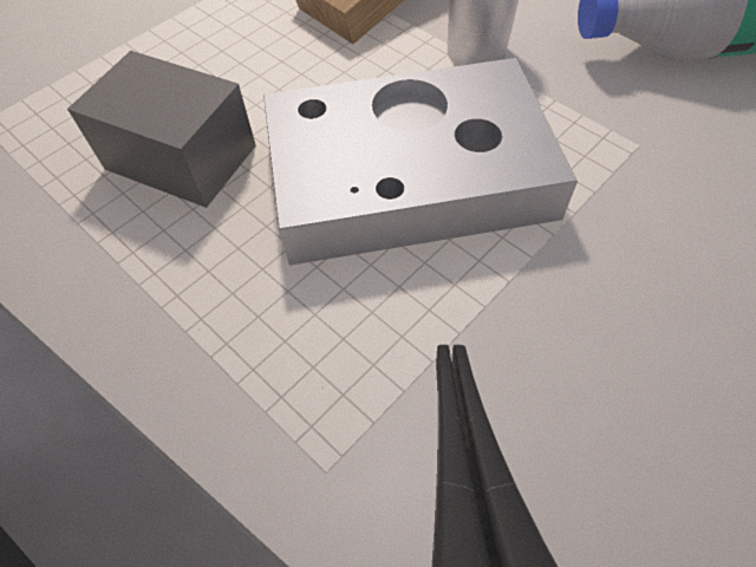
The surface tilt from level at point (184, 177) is 90°.
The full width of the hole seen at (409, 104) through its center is 4.3 centimetres.
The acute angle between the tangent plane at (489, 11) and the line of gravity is 2°.
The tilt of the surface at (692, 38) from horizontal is 86°.
